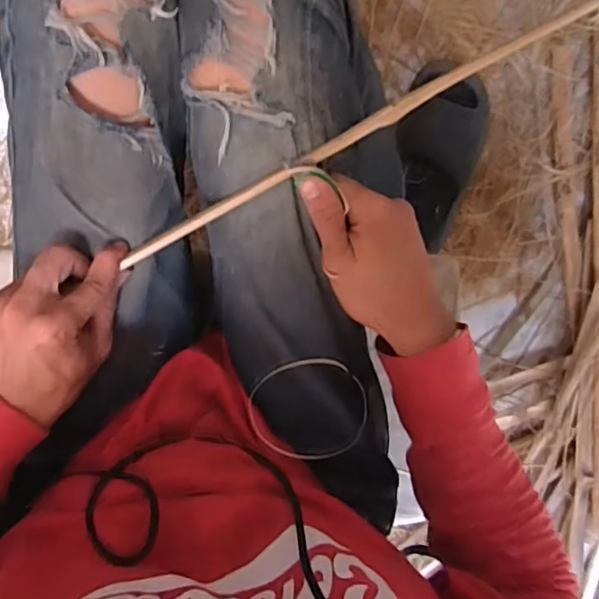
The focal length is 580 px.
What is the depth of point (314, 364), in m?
0.461
